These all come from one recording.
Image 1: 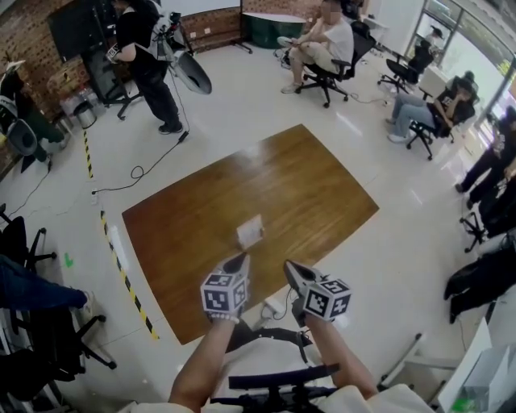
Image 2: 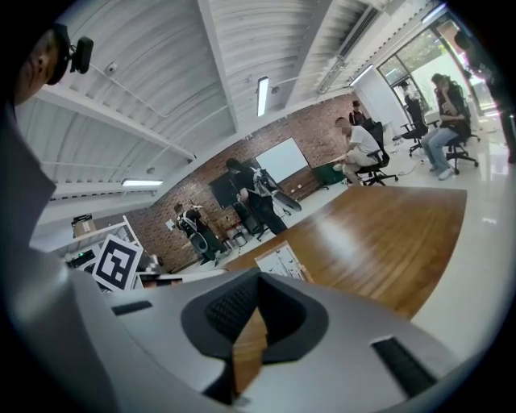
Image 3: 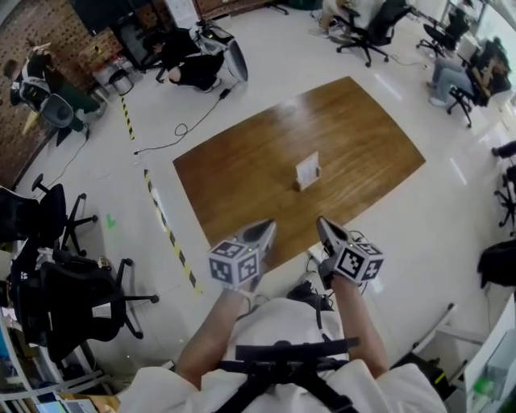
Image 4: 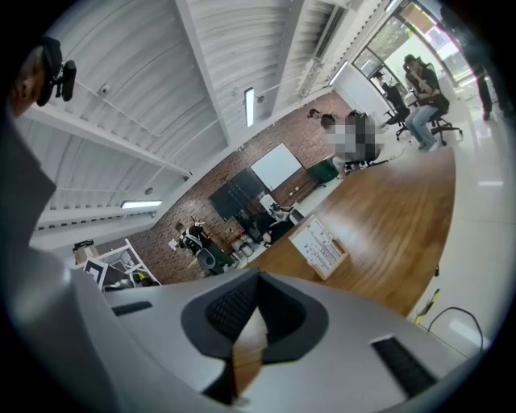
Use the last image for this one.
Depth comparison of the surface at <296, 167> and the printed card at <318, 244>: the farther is the surface at <296, 167>.
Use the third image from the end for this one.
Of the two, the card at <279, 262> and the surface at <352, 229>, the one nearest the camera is the card at <279, 262>.
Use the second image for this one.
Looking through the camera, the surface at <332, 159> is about 3.3 metres away.
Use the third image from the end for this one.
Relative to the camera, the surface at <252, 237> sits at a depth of 3.2 metres.
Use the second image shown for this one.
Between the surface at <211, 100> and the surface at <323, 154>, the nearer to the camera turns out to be the surface at <211, 100>.
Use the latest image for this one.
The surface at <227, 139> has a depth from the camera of 3.2 metres.
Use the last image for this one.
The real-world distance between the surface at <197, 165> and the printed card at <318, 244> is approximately 4.0 metres.
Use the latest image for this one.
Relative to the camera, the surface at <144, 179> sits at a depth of 2.2 metres.
